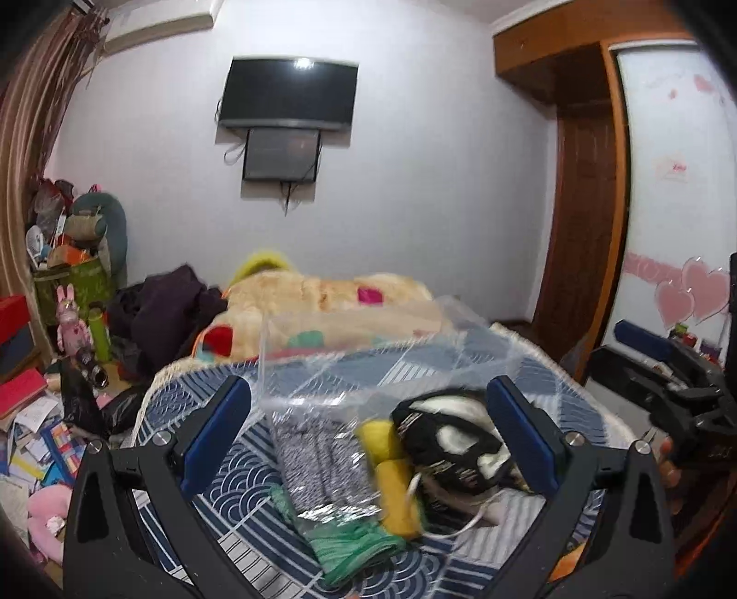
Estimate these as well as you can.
What's the range from the camera to the yellow roll seen at (x=392, y=479)?
=> 0.17m
Are the camera and the surface at (x=238, y=267) separated by more than 2.8m?
=> nope
At what distance from the camera does the wooden door seen at (x=585, y=240) appear?
=> 1.68m
What's the depth to the surface at (x=341, y=147)?
=> 1.45m
